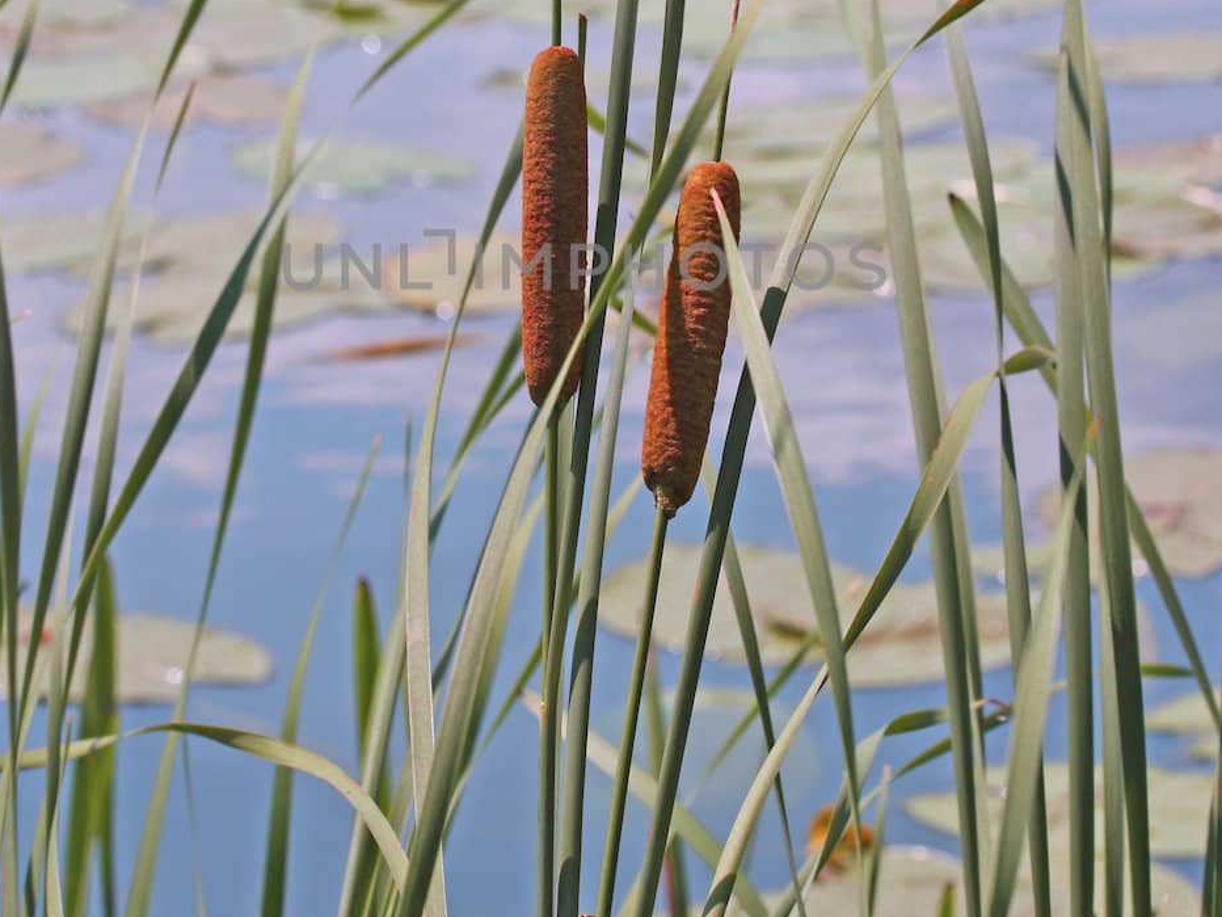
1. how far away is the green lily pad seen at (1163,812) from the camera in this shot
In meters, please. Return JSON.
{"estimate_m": 1.68}
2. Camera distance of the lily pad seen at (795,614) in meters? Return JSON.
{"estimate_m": 1.92}
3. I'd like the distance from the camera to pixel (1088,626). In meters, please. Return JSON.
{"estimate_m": 1.05}
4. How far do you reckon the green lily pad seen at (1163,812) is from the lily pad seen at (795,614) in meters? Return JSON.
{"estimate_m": 0.31}
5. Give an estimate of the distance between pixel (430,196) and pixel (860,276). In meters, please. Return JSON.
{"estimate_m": 0.41}
